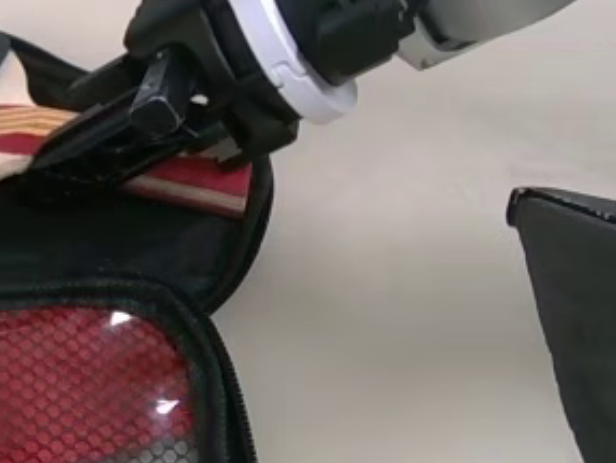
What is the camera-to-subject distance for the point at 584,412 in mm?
95

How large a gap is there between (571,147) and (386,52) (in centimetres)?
15.0

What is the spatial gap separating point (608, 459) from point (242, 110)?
180 mm

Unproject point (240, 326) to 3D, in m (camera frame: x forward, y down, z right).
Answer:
(0.269, 0.029, -0.022)

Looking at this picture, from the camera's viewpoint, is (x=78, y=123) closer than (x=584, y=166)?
Yes

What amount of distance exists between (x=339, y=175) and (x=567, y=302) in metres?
0.24

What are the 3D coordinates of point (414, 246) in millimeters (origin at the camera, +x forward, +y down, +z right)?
(306, 5, 36)

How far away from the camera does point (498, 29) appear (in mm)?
244

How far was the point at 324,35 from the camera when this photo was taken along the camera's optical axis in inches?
9.10

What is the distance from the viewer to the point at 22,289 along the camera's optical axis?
260mm

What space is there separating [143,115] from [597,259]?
0.17m

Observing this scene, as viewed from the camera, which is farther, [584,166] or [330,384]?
[584,166]

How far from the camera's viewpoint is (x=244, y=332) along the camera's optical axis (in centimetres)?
26.7

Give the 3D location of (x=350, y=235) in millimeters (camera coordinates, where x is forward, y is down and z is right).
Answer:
(307, 1, 14)

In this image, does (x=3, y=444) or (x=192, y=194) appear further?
(x=192, y=194)

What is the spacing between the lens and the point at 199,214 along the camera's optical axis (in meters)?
0.30

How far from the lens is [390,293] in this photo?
287 mm

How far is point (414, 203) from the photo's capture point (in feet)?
1.06

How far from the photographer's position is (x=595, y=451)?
9.3 cm

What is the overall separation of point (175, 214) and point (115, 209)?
0.02 metres

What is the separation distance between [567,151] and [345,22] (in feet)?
0.53
